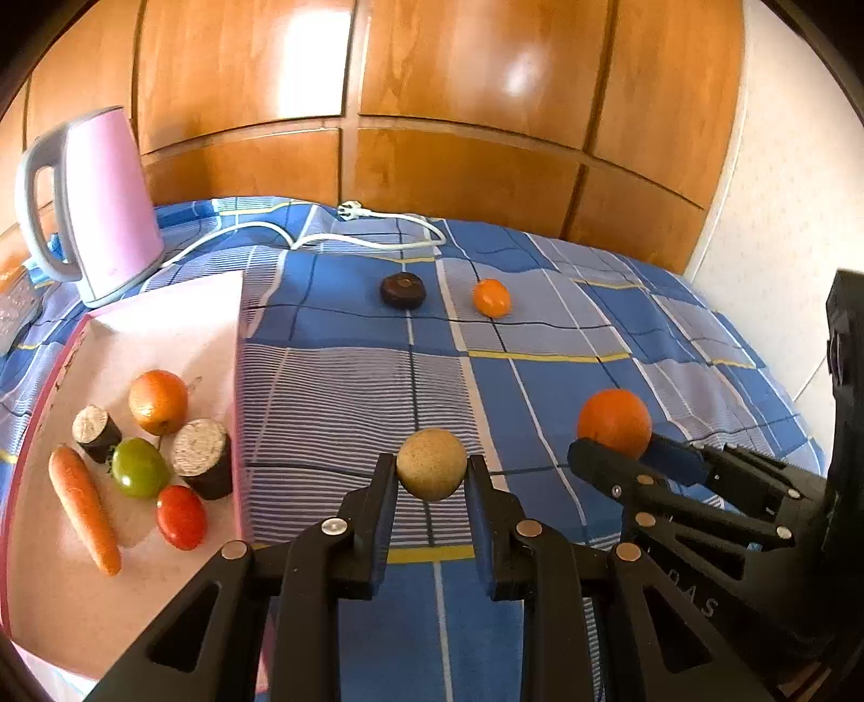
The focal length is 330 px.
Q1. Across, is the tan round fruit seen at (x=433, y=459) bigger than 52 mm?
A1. no

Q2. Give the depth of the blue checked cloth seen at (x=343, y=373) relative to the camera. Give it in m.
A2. approximately 0.225 m

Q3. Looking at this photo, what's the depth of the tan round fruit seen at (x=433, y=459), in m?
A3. approximately 0.108 m

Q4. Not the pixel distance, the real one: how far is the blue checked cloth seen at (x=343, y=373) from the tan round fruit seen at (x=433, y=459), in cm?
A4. approximately 13.5 cm

